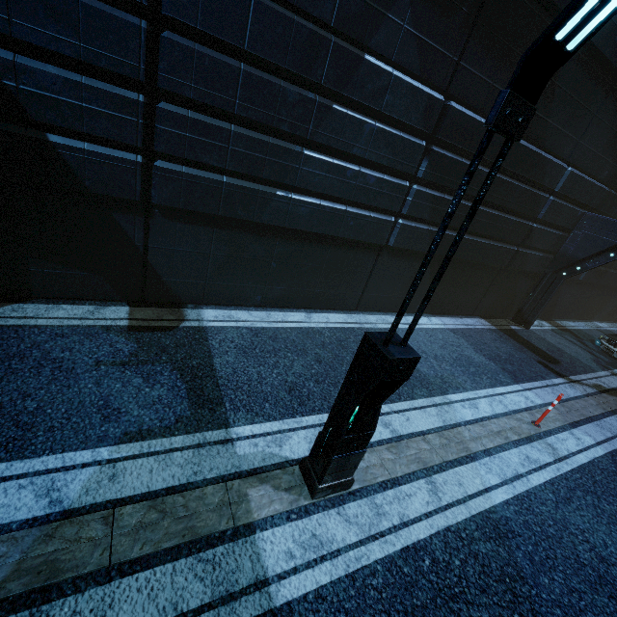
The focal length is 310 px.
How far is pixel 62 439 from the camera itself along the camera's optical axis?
3969mm

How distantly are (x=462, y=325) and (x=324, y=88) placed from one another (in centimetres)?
925

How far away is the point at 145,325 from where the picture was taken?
6371 millimetres

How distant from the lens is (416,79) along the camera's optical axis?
6988mm

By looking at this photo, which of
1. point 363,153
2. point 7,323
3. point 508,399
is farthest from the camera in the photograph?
point 508,399

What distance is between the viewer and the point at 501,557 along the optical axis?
428 cm

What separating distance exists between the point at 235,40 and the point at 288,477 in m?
6.90

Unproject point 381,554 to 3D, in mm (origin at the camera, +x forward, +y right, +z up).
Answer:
(3865, 912, -3086)

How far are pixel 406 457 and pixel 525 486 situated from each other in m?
2.32

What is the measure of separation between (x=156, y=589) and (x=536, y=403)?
921cm

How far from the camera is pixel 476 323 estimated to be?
40.1 feet

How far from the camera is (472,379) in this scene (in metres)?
8.32

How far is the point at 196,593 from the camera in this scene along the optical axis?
121 inches

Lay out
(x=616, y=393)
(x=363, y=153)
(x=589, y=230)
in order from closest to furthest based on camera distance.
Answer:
(x=363, y=153) → (x=616, y=393) → (x=589, y=230)

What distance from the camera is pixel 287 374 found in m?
6.32

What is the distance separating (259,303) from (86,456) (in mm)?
5044

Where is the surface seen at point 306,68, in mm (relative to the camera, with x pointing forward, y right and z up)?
(5664, -44, 4398)

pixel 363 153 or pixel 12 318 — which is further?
pixel 363 153

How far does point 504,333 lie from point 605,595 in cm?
925

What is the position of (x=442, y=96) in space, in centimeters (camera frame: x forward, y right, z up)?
(706, 306, 484)

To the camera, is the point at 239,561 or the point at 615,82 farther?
the point at 615,82

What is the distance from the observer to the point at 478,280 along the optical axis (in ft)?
38.2

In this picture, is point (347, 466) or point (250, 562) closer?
point (250, 562)
